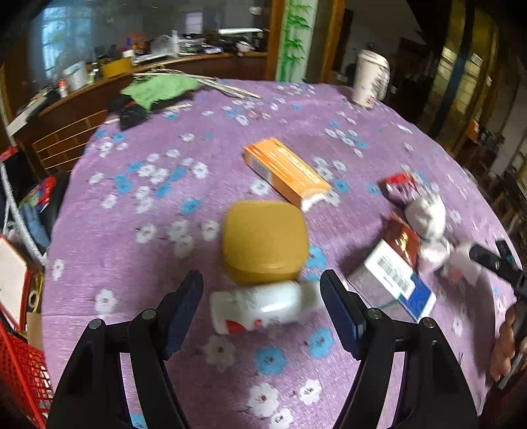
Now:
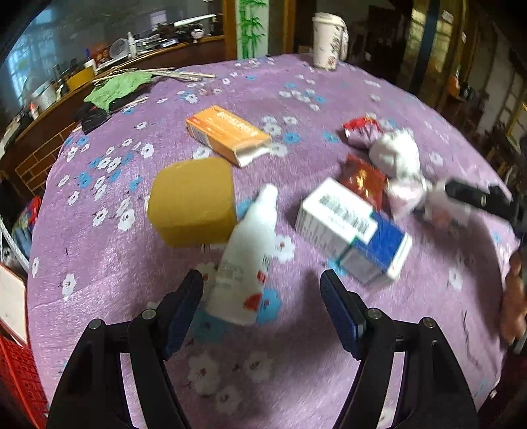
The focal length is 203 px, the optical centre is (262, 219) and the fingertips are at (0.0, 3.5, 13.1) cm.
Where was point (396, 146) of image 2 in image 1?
[431, 211]
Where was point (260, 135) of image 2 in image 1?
[322, 183]
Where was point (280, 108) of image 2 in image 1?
[328, 149]
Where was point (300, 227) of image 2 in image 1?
[355, 280]
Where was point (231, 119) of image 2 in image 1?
[292, 159]
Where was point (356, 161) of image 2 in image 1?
[398, 221]
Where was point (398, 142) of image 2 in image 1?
[434, 207]
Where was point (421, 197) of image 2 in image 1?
[444, 260]
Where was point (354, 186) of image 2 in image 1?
[398, 247]
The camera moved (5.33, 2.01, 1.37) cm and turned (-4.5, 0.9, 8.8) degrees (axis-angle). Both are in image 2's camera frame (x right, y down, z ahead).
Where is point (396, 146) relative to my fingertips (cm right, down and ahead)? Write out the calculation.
Match in image 1: (431, 211)
Lens distortion: too large to triangulate
Depth ~ 15.6 cm
Right of the camera ~ 13.0 cm
Down from the camera ~ -7.2 cm
From the fingertips = (right, down, depth) - fingertips = (13.0, -7.2, 15.6) - (0.0, 3.5, 13.1) = (13.0, -10.7, 2.5) cm
Is that point where the fingertips would close? no
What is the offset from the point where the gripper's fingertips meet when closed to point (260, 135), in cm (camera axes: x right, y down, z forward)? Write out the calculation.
Match in image 1: (322, 183)
Lens distortion: small
Without the rotation = (322, 183) rotated by (4.5, -0.9, -8.8) degrees = (312, 158)
Parallax in x = 312 - 260 = 52 px
Pixels from centre = 312 - 262 = 50 px
Depth = (focal length * move right - pixels from centre * move ahead) / parallax = (203 * 5.33 - 50 * 1.37) / 52 = (1081.99 - 68.5) / 52 = 1013.49 / 52 = 19.5 cm
Right of the camera ~ -0.2 cm
Down from the camera ~ -8.6 cm
From the fingertips = (right, down, depth) - fingertips = (-0.2, -8.6, 19.5) - (0.0, 3.5, 13.1) = (-0.2, -12.1, 6.4) cm
Is that point where the fingertips would close? no
